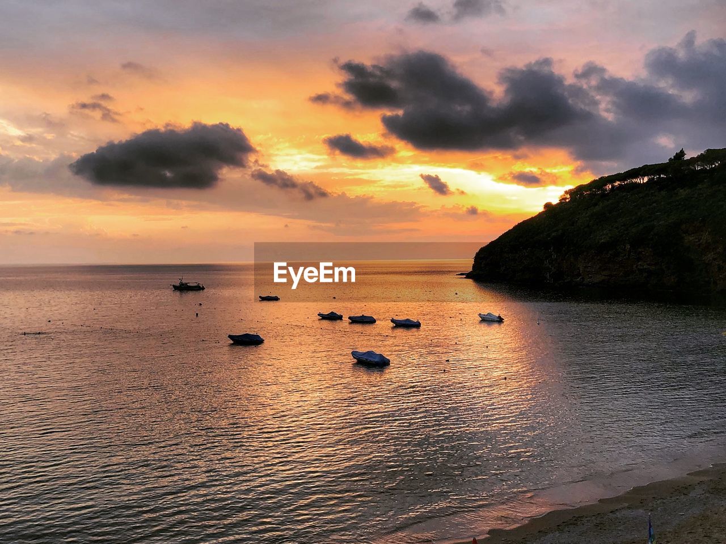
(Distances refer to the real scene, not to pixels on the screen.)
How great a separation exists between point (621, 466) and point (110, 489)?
3447 centimetres

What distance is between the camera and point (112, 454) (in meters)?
38.1

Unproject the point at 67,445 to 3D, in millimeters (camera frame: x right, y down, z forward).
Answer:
(-23800, 13942, 40094)

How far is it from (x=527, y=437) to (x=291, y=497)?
20.5 meters

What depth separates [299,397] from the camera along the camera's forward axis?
54000 millimetres

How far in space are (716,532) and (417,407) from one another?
1117 inches

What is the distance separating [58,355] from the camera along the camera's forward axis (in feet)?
258

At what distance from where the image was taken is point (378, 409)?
49.5 metres

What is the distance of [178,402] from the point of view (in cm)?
5244

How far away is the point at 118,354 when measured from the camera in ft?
262

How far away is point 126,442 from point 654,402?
49076 mm

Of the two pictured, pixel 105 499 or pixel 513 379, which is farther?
pixel 513 379

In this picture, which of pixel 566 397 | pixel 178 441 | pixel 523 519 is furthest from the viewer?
pixel 566 397

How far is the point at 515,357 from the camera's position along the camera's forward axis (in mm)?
76062

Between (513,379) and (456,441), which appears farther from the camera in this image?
(513,379)

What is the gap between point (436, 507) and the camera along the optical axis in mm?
29641

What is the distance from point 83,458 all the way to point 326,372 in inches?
1311

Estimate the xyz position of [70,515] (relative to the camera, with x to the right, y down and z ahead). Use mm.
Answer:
(-17095, 14249, 29078)

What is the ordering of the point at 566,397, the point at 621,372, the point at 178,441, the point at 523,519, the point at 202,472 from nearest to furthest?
the point at 523,519, the point at 202,472, the point at 178,441, the point at 566,397, the point at 621,372

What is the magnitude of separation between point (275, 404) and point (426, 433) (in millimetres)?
17146

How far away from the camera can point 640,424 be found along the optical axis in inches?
1697

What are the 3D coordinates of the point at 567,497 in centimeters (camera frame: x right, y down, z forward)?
(1248, 1379, 3041)

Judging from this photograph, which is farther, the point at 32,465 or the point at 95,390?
the point at 95,390
